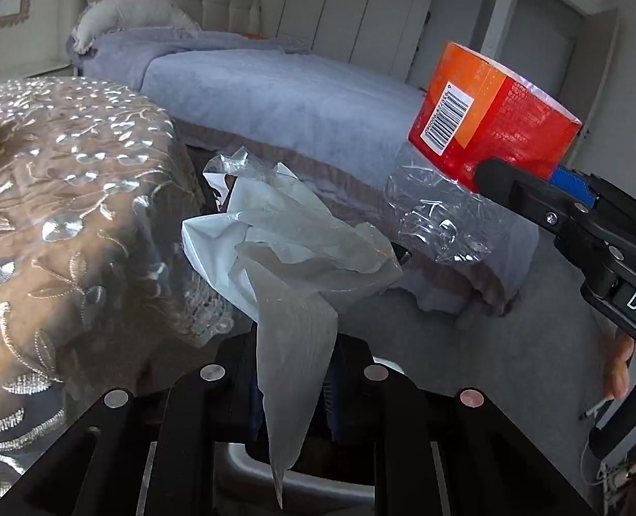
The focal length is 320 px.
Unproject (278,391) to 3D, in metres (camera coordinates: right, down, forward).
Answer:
(-0.010, 0.034, 0.075)

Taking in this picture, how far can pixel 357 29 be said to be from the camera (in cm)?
255.0

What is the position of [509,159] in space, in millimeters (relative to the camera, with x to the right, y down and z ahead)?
(81, -39, 109)

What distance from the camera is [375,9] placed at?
237.9 cm

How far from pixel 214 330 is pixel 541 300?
1.52m

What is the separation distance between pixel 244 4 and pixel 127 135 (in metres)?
2.60

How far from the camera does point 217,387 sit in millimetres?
72

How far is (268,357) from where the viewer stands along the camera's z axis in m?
0.08

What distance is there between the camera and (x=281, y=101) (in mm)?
763

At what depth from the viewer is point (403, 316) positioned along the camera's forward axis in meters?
0.94

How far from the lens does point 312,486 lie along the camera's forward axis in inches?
10.87

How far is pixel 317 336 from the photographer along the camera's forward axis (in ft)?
0.29

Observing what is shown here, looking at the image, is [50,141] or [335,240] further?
[50,141]

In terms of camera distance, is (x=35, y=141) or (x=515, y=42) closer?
(x=35, y=141)

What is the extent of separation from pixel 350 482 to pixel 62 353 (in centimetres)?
33.3

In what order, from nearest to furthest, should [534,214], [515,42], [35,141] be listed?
[534,214] → [35,141] → [515,42]

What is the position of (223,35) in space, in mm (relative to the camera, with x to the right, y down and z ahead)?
(-524, -1289, 1439)

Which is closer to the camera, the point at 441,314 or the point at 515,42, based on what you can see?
the point at 441,314

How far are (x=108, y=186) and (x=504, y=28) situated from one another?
11.615 feet

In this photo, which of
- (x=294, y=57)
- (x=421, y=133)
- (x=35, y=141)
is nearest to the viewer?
(x=421, y=133)

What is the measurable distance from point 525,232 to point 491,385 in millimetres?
466

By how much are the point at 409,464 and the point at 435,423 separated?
0.02m

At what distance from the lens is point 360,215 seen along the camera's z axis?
84.9 centimetres
